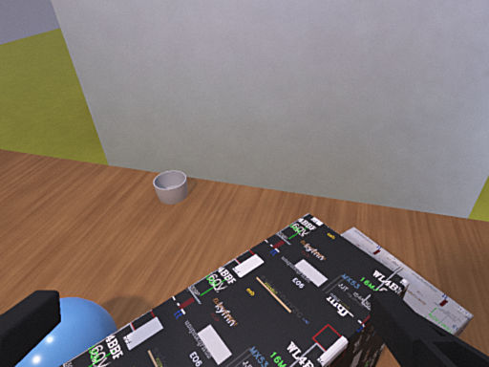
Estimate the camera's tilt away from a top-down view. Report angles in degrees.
54

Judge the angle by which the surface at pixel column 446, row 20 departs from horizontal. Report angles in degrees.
90

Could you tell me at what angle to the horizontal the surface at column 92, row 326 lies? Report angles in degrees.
50

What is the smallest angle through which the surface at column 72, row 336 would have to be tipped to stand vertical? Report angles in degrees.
54

